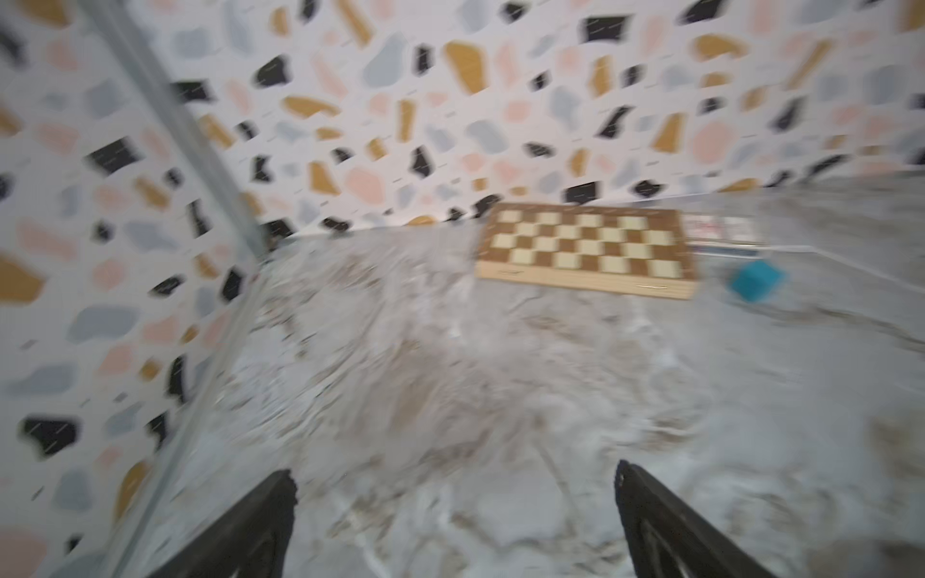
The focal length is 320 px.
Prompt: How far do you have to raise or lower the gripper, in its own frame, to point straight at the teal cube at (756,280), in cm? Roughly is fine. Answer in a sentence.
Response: The up/down move of the end effector in its own frame that lines it up with the teal cube at (756,280) is 4 centimeters down.

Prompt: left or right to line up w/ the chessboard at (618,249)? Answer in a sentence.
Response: Relative to the gripper, the chessboard at (618,249) is on the right.

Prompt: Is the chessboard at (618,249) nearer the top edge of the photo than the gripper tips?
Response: Yes.

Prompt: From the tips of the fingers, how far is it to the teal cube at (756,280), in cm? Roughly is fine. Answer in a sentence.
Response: The gap from the gripper tips to the teal cube at (756,280) is around 40 centimeters.

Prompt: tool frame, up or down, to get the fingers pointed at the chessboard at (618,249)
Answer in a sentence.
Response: In the tool frame, pointing straight at the chessboard at (618,249) requires the gripper to move down.

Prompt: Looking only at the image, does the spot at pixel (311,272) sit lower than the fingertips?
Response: No.

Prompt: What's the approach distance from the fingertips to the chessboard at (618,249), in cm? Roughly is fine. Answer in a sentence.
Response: Depth-wise, along the approach, the chessboard at (618,249) lies in front of the fingers by 30 centimeters.

